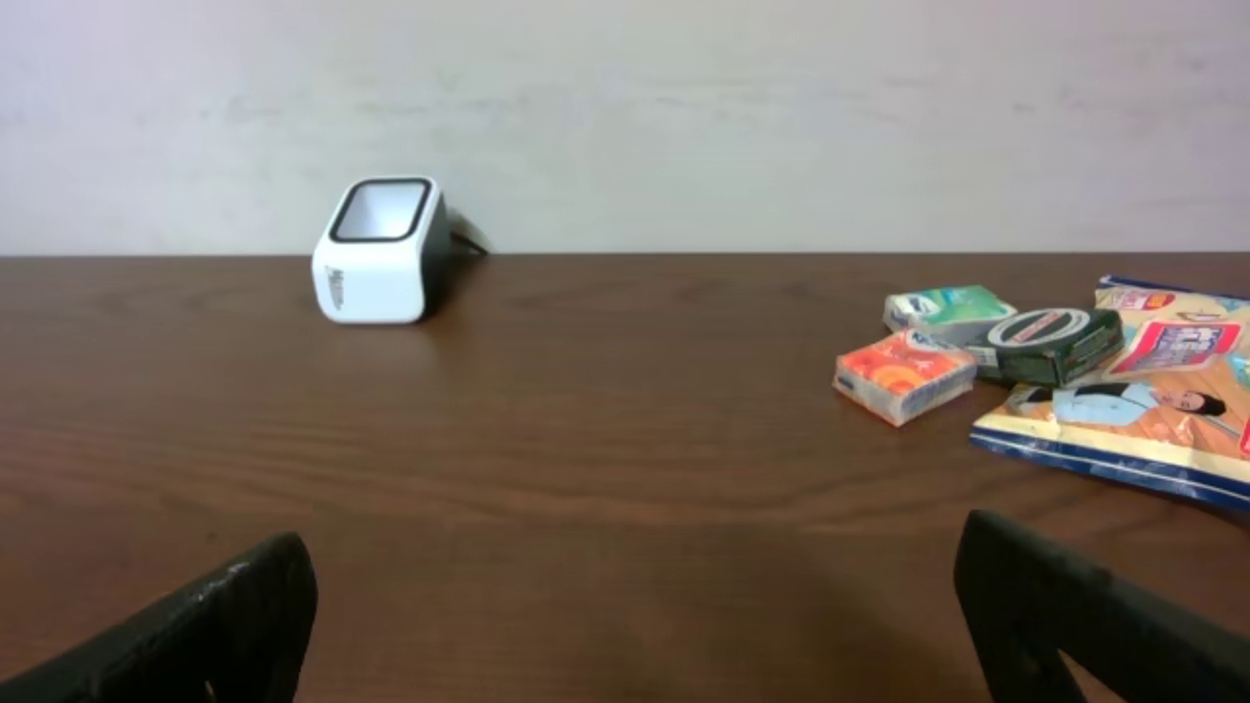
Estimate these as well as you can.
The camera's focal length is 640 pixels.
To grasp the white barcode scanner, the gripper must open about 0.107 metres.
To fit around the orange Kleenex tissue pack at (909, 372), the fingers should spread 0.076 metres.
